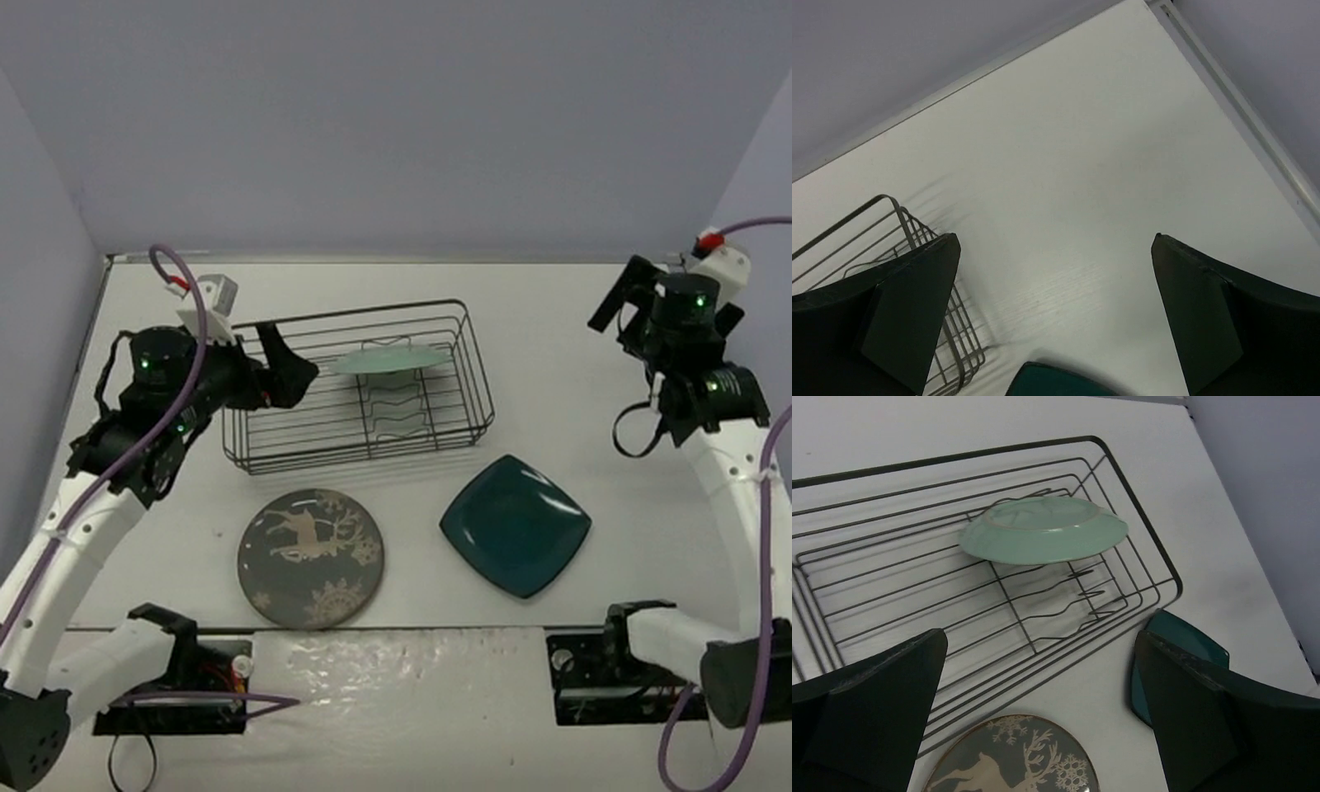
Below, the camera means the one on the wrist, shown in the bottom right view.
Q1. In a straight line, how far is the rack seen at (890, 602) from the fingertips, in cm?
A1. Approx. 28.6 centimetres

